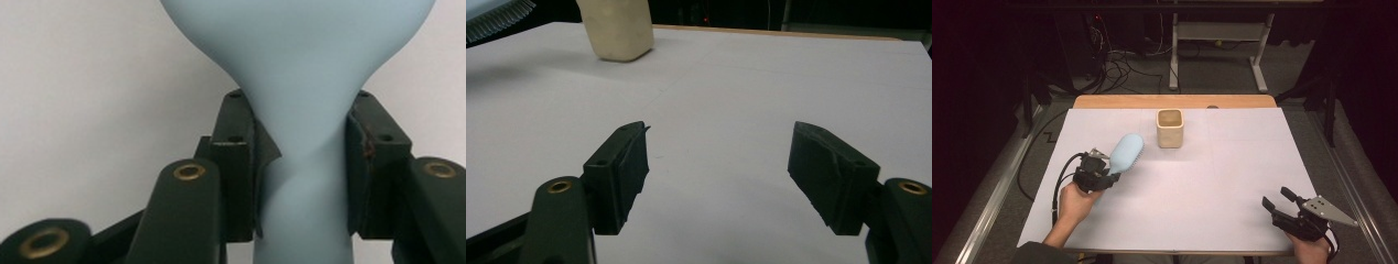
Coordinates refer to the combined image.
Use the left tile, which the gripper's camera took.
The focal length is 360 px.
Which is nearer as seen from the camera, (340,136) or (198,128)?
(340,136)

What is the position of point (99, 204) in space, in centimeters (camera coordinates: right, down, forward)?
(-5.5, 3.0, 15.5)

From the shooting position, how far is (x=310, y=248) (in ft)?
0.280

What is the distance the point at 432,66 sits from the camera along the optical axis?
16.8 centimetres

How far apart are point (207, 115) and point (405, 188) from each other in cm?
10.7

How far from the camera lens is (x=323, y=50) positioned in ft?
0.254

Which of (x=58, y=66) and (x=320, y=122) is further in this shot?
(x=58, y=66)

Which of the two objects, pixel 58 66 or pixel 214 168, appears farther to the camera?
pixel 58 66

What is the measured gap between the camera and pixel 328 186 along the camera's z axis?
86 millimetres

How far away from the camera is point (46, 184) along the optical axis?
0.520 ft

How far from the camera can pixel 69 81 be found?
0.566 feet

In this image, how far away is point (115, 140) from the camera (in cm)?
16.3

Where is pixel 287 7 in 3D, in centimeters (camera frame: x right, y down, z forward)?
(1.2, -2.6, 7.4)

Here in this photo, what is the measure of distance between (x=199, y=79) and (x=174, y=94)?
0.013m

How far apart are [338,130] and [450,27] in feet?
0.438

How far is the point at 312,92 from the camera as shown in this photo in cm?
8.2

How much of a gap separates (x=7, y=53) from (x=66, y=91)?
0.034m
